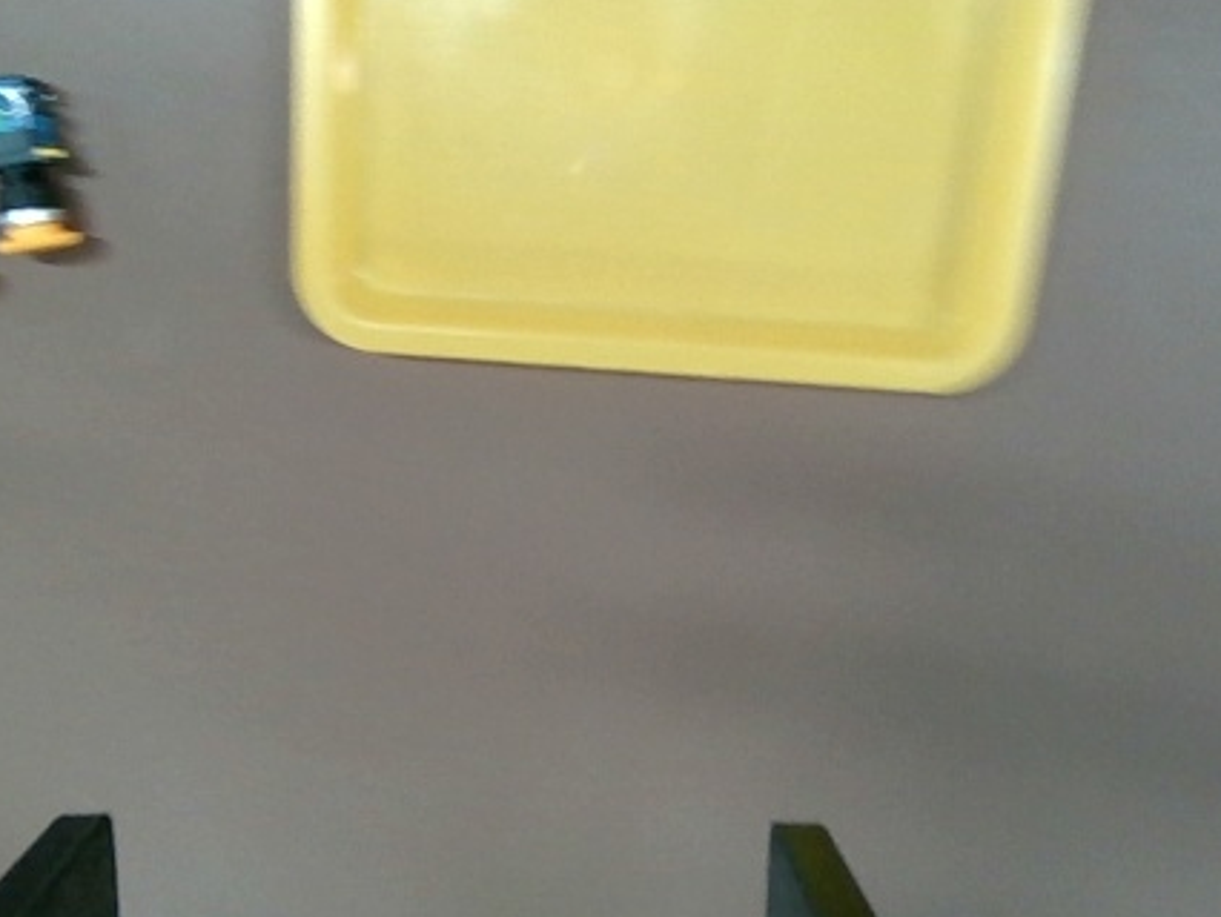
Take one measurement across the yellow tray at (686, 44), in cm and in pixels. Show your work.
Real size: about 34.0 cm
Edges: (297, 65), (1074, 72)
Apparent size = sqrt((1074 - 297)^2 + (72 - 65)^2) = 777 px
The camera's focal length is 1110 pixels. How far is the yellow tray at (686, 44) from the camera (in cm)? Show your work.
Depth = focal length * real size / apparent size = 1110 * 34.0 / 777 = 48.6 cm
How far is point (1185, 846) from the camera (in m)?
0.585
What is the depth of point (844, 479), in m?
0.549
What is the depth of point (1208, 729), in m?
0.567
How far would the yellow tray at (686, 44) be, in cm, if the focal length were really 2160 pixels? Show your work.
Depth = focal length * real size / apparent size = 2160 * 34.0 / 777 = 94.5 cm
